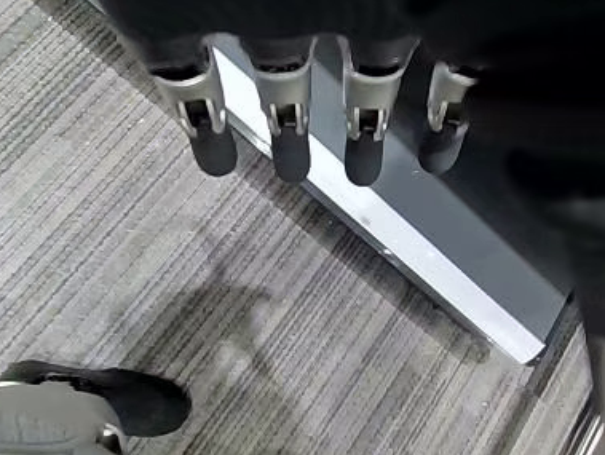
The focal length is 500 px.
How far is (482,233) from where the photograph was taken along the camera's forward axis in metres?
0.54

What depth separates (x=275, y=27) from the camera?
8.4cm

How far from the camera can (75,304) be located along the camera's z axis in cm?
57.1

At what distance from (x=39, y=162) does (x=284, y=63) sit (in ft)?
1.71

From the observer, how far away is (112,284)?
58.3 cm

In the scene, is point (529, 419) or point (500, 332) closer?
point (500, 332)

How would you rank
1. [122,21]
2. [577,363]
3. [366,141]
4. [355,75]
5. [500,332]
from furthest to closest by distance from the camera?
[577,363]
[500,332]
[366,141]
[355,75]
[122,21]

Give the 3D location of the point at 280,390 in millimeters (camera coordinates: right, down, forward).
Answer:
(-28, 202, 604)

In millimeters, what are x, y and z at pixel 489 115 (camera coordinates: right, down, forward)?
(23, -14, 61)

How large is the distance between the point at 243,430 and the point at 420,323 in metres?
0.27

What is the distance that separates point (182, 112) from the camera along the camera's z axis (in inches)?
6.14

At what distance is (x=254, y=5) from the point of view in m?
0.08

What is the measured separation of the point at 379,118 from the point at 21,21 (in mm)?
588

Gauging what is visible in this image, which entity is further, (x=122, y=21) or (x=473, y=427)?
(x=473, y=427)

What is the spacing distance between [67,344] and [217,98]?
495 mm

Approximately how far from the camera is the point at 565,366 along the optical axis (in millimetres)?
715

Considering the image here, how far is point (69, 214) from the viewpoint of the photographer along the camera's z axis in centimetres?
58.6
